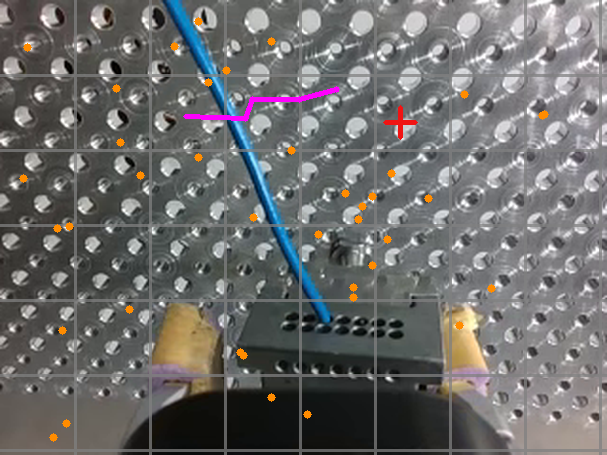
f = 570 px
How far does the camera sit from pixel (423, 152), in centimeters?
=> 24.8 cm
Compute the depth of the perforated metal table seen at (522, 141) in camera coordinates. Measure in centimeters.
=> 24.3 cm
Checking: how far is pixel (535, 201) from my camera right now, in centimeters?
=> 25.4 cm
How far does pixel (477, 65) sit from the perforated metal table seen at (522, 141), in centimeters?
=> 3.9 cm
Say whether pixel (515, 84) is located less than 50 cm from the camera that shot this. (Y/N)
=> Y
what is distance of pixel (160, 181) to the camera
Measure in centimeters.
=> 26.3 cm
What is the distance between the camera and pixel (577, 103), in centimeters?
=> 23.4 cm
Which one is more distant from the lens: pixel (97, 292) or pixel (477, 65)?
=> Pixel (97, 292)
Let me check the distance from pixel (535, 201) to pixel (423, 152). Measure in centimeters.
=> 5.6 cm
